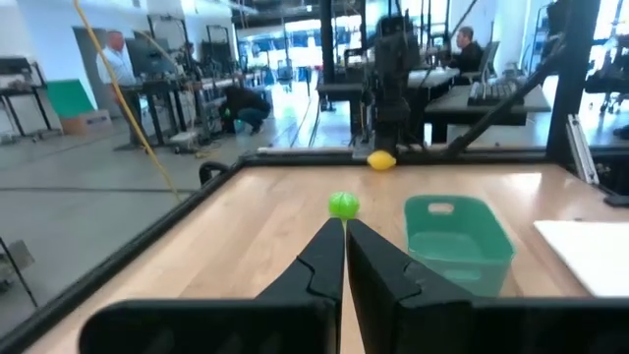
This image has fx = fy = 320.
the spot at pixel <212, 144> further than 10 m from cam Nope.
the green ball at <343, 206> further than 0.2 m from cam Yep.
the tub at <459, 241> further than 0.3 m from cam Yep.
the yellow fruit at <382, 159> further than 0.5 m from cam Yep.
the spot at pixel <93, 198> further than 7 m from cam Nope.
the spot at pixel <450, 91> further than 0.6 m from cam Yep.
